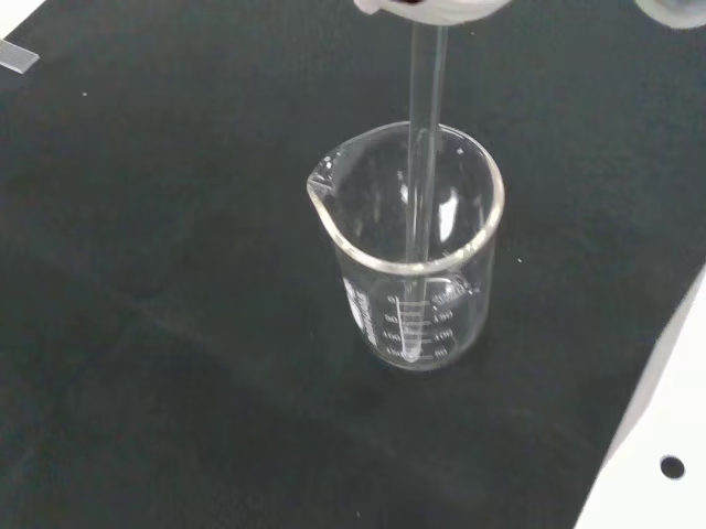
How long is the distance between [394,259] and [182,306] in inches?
4.42

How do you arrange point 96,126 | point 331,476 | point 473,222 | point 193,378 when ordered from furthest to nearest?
1. point 96,126
2. point 193,378
3. point 331,476
4. point 473,222

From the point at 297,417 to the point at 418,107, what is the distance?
0.654 feet

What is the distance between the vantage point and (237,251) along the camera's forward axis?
1.187 ft

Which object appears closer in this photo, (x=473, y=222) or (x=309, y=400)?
(x=473, y=222)

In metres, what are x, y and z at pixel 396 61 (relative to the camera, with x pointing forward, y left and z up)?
(0.424, -0.025, 0.128)

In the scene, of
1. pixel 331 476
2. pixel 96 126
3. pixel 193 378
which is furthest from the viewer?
pixel 96 126

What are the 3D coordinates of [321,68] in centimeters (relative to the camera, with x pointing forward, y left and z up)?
(42.8, 2.2, 12.5)

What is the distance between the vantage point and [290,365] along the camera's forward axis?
32.4 centimetres

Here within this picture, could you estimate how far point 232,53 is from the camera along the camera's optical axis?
1.461 feet

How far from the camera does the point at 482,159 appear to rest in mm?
251

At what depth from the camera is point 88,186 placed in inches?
15.69

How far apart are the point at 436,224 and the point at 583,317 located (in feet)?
0.279

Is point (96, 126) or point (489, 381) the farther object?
point (96, 126)

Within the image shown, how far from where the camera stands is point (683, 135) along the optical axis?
0.369 metres

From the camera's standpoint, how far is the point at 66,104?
438 millimetres

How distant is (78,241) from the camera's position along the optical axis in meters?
0.378

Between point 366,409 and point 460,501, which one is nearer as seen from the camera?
point 460,501

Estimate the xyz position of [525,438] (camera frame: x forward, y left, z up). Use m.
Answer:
(0.293, -0.073, -0.075)

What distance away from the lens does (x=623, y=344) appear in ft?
1.019

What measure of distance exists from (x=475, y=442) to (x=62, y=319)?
8.59 inches

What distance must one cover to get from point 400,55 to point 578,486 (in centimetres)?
27.4

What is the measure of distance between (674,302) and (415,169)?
0.469 feet
